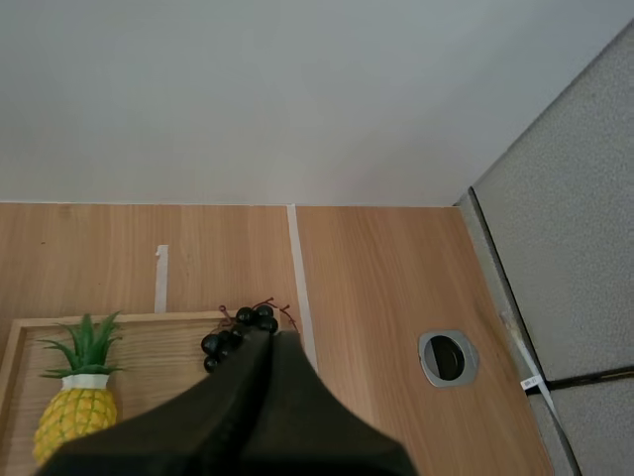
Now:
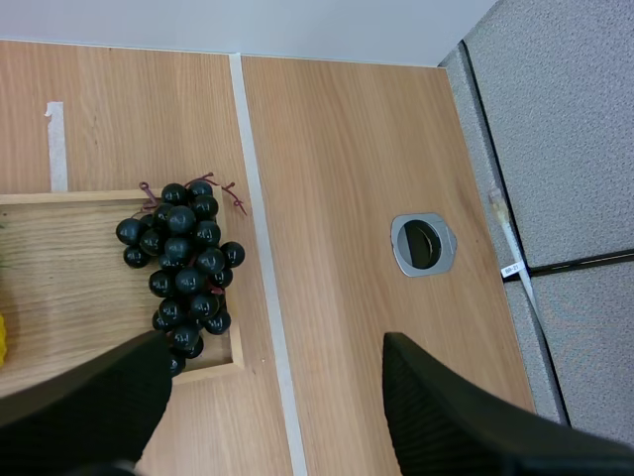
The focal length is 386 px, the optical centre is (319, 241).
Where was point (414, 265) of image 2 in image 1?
[441, 376]
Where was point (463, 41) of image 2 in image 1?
[471, 187]
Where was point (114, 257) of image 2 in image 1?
[196, 364]
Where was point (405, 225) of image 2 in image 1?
[431, 340]
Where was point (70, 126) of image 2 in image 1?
[172, 262]
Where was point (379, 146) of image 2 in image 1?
[406, 273]
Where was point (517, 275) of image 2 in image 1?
[537, 388]
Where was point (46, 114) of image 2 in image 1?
[156, 254]
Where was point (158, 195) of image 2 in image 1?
[233, 316]
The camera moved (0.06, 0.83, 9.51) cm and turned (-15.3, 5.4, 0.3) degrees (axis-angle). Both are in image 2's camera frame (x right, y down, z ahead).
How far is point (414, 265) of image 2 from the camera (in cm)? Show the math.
In image 1: (441, 376)
Lens distortion: small
Corrected for the turn = (441, 376) rotated by (15.3, -5.4, -0.3) degrees = (397, 265)
Shift in x = 397 - 414 = -17 px
Pixels from centre = 397 - 319 = 78 px
Depth = (focal length * move right - pixels from centre * move ahead) / shift = (386 * 0.06 - 78 * 9.51) / (-17) = (23.16 - 741.78) / (-17) = -718.62 / (-17) = 42.3 cm
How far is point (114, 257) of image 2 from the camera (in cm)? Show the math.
In image 1: (196, 364)
Lens distortion: small
Corrected for the turn = (196, 364) rotated by (15.3, -5.4, -0.3) degrees = (162, 260)
Shift in x = 162 - 114 = 48 px
Pixels from centre = 162 - 319 = -157 px
Depth = (focal length * move right - pixels from centre * move ahead) / shift = (386 * 0.06 - (-157) * 9.51) / 48 = (23.16 - (-1493.07)) / 48 = 1516.23 / 48 = 31.6 cm
